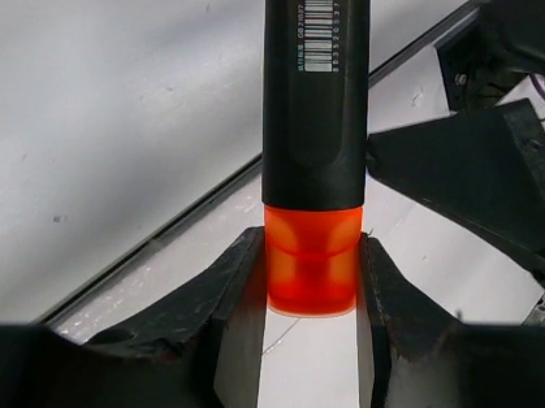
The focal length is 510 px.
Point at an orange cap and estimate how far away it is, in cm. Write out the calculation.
Pixel: (311, 244)
Edge pixels: (312, 316), (313, 212)
Apparent span = √((313 − 312)² + (316 − 212)²) = 104 px
Actual span ≈ 2.8 cm
Depth = focal length × actual span ÷ apparent span = 510 × 2.8 ÷ 104 = 13.7 cm
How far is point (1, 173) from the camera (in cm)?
27.4
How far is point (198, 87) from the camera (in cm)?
34.1
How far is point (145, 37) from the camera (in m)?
0.31
